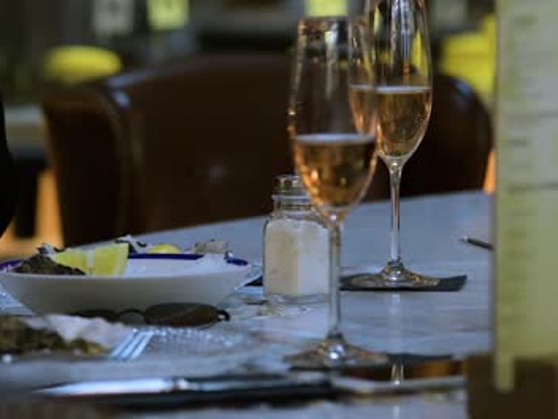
- From this vantage point, how far off is the knife?
- Approximately 142 centimeters.
- How long is the champagne flute near (333, 151) please?
- Best guess, 22 centimeters.
- Check the length of the glass jar.
- 9 centimeters or so.
- Could you check which is nearer to the camera, the lemon wedge near (95, 259) or the oyster on plate near (8, 337)?
- The oyster on plate.
